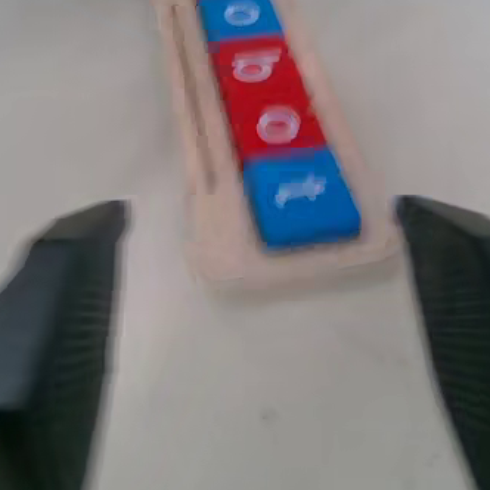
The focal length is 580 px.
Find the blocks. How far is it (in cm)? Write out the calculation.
Position in the image: (260, 99)
Opposite edges: (226, 112), (307, 90)
Size in pixels = sqrt((307 - 226)**2 + (112 - 90)**2) = 84 px
True size ~ 3.0 cm
Depth = focal length * true size / size in pixels = 580 * 3.0 / 84 = 20.7 cm
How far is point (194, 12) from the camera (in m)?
0.247
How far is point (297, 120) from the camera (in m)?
0.199
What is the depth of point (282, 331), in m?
0.169
